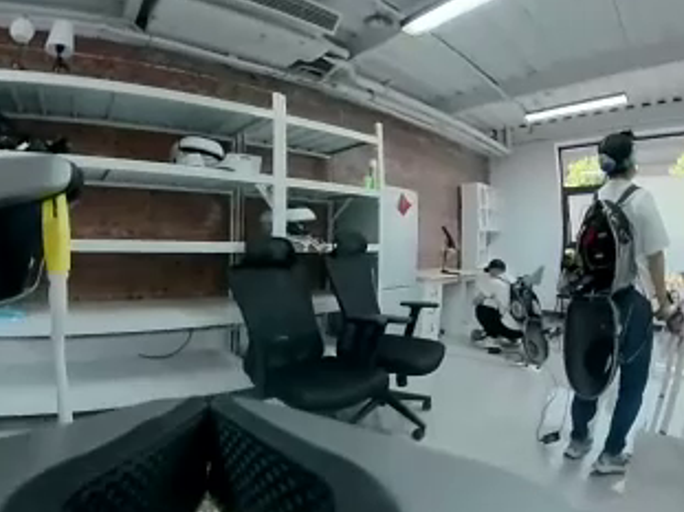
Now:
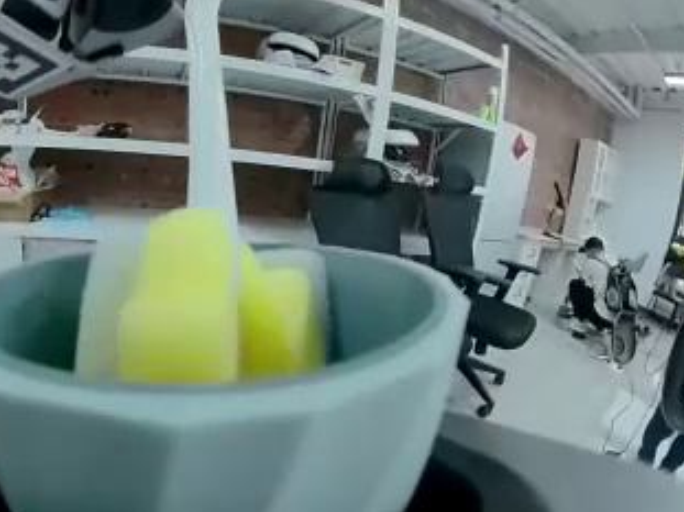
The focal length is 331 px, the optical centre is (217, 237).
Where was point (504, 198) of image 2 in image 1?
[398, 250]
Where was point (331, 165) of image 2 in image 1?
[243, 246]
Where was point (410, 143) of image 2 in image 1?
[308, 218]
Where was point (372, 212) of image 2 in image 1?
[284, 281]
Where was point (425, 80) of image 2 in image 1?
[316, 161]
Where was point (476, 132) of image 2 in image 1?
[363, 200]
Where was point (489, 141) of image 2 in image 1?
[375, 205]
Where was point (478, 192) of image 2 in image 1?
[372, 249]
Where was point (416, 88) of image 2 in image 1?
[309, 170]
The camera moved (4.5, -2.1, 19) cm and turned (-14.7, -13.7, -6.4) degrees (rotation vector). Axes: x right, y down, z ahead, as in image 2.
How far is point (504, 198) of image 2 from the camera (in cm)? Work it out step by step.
Match in image 1: (398, 250)
Lens distortion: too large to triangulate
Estimated depth ≈ 192.1 cm
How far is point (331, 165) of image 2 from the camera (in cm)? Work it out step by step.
Match in image 1: (243, 246)
Lens distortion: small
Corrected for the turn = (243, 246) rotated by (14.7, 13.7, 6.4) degrees = (332, 166)
Shift in x = 332 − 331 = 1 px, too small to triangulate
Estimated depth ≈ 160.1 cm
